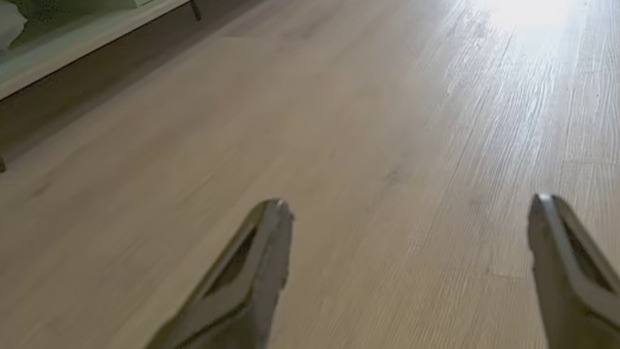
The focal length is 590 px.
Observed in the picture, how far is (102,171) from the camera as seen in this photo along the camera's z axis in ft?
4.09

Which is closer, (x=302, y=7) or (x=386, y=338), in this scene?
(x=386, y=338)

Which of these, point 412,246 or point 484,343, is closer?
point 484,343

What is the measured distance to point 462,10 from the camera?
1678 mm

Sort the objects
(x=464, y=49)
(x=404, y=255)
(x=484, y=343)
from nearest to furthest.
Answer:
1. (x=484, y=343)
2. (x=404, y=255)
3. (x=464, y=49)

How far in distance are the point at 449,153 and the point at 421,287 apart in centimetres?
33.1

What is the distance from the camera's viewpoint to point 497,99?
46.35 inches

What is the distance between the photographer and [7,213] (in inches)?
46.59

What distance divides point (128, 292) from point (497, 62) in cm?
91.2

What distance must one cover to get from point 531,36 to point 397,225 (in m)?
0.80

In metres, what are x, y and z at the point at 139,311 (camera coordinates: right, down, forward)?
(-0.229, 0.186, 0.879)

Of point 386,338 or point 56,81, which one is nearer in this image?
point 386,338

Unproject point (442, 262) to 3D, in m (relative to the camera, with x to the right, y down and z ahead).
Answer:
(0.186, 0.124, 0.824)

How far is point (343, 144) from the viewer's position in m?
1.15

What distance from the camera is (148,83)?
5.267 ft

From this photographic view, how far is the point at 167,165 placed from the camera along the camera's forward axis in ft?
3.98

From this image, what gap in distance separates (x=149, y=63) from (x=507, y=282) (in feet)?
4.20

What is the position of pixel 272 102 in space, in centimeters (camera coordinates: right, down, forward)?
(-8.1, -16.4, 136.7)

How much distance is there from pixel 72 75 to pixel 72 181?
623 millimetres

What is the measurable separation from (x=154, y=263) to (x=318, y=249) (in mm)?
253

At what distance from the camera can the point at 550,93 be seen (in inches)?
45.77

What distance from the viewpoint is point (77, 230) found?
3.576 feet

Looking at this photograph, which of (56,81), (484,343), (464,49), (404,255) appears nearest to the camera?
(484,343)
